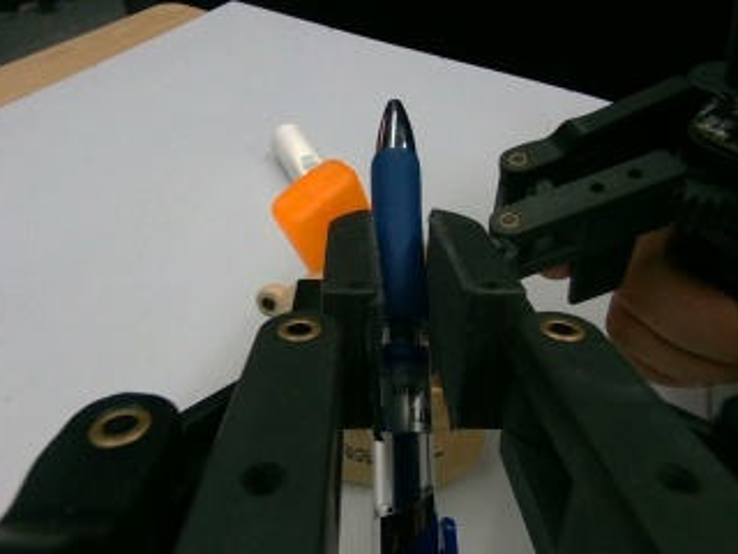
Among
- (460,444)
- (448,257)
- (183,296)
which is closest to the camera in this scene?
(448,257)

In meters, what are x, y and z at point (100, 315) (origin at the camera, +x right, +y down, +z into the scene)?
(-0.136, 0.019, 0.249)

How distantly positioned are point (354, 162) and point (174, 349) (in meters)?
0.187

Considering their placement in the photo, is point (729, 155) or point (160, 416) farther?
point (729, 155)

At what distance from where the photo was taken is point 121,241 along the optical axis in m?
0.286

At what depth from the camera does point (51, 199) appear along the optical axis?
12.02 inches

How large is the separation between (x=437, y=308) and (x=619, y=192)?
65 mm

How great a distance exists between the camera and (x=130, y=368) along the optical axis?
0.756 feet

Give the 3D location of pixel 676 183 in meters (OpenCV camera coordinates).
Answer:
(0.077, -0.023, 0.125)

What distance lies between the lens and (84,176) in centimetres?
32.3

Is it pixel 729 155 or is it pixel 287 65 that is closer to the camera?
pixel 729 155

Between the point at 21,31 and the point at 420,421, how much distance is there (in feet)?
7.913

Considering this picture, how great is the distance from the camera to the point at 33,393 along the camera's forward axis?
217mm

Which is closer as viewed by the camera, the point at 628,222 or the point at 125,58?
the point at 628,222

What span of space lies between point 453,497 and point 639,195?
13.9 centimetres

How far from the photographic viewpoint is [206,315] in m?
0.255

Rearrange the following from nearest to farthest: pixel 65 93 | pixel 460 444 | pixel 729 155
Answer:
pixel 729 155 → pixel 460 444 → pixel 65 93

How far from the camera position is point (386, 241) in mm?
98

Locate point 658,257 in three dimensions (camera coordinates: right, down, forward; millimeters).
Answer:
(90, -6, 155)

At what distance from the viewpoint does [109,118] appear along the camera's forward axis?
1.221ft

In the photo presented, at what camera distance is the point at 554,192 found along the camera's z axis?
0.423 feet

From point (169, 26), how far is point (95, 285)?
0.397 meters

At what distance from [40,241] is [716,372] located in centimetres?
32.5
